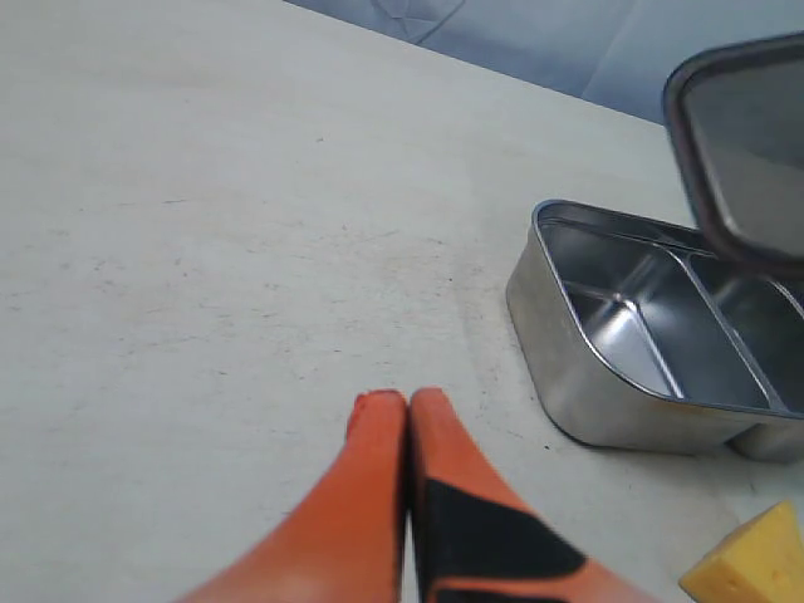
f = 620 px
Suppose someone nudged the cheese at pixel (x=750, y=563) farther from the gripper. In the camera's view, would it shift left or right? right
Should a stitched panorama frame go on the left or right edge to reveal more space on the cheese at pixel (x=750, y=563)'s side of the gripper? right
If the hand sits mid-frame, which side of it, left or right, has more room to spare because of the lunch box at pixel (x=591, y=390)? left
